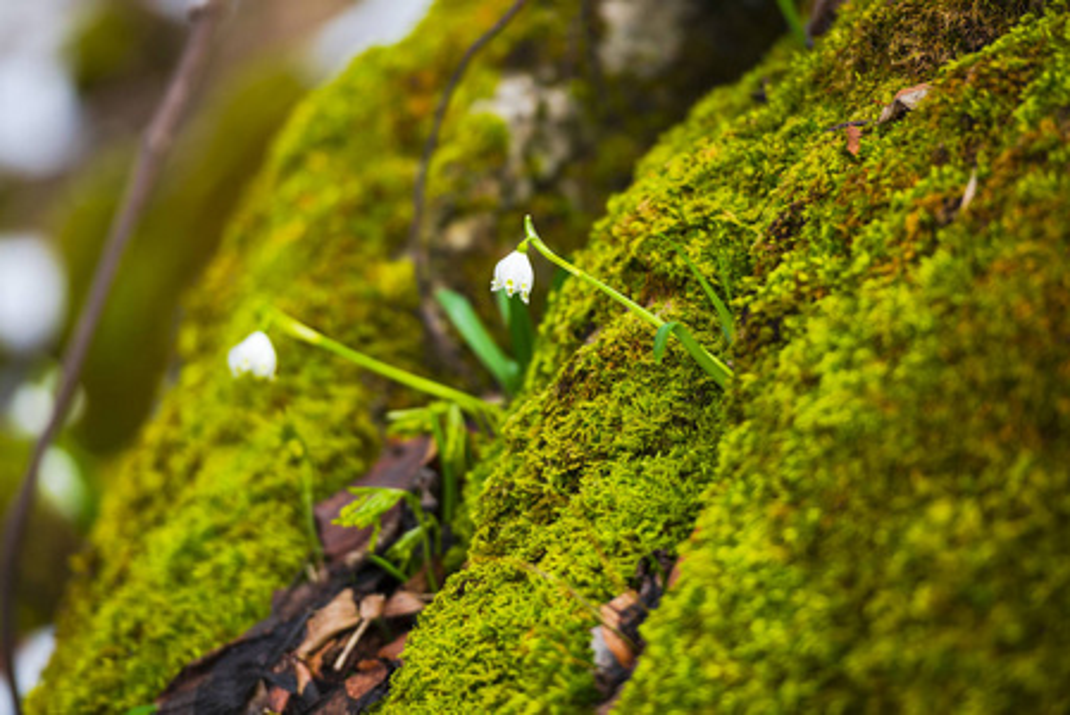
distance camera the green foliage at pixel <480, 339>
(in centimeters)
49.6 cm
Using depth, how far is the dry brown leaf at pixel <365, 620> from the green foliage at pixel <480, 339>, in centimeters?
17.1 cm
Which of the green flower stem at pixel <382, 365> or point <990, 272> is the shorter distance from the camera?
Point <990, 272>
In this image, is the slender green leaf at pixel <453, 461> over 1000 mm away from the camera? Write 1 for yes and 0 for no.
0
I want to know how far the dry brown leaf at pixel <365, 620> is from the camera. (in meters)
0.397 m
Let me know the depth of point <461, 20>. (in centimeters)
63.9 cm
